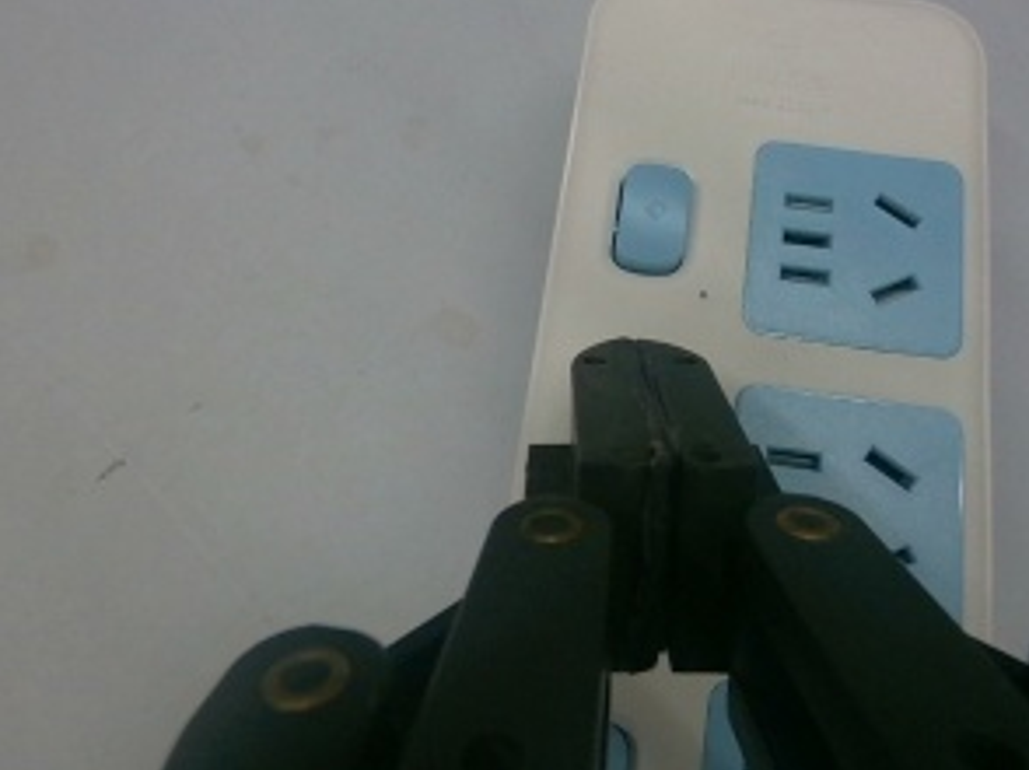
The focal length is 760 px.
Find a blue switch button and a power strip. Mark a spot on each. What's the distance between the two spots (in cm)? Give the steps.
Blue switch button: pixel (652, 229), depth ≈ 12.2 cm
Power strip: pixel (771, 243), depth ≈ 12.2 cm
Offset across the image ≈ 1.9 cm
Depth offset = 12.2 − 12.2 = 0.0 cm
Distance = √(offset across the image² + depth offset²) = √(1.9² + 0.0²) = 1.9 cm
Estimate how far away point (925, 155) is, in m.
0.13
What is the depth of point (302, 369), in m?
0.15
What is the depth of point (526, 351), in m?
0.15
